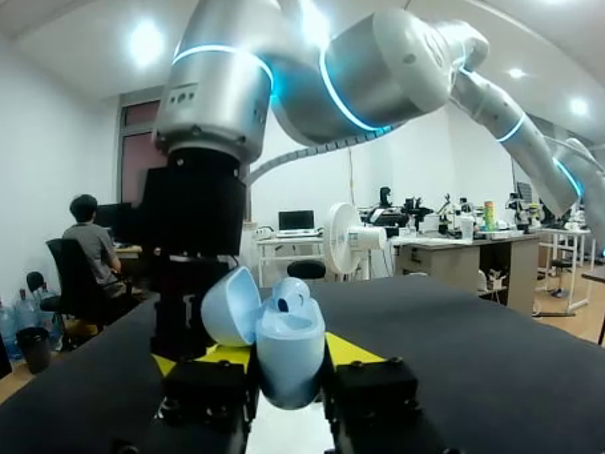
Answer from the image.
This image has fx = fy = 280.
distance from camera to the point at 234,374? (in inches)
About 3.0 in.

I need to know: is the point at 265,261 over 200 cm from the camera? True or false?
True.

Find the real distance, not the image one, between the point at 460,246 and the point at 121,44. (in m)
It comes to 2.883 m.

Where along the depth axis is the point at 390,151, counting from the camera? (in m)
Close to 2.672 m.

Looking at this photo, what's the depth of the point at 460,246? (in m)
1.374 m from the camera.

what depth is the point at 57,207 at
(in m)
1.811 m or so.

